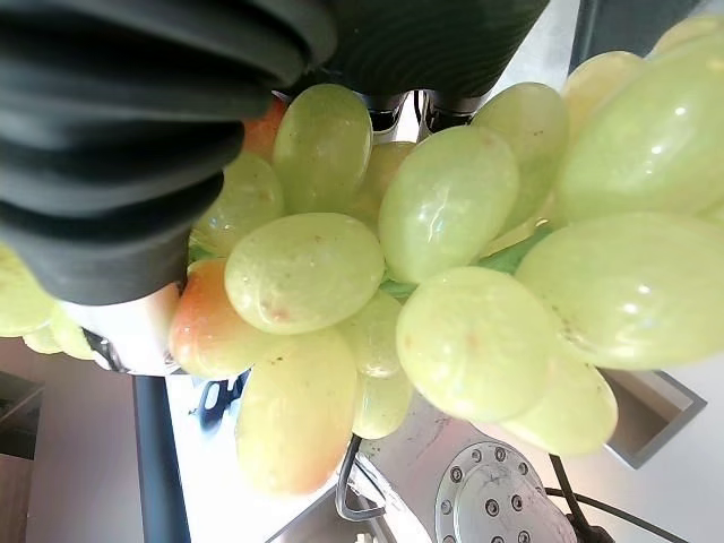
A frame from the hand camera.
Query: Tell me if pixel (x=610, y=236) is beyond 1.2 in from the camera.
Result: yes
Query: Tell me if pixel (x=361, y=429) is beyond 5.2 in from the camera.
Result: no
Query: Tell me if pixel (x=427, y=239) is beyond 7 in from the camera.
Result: no
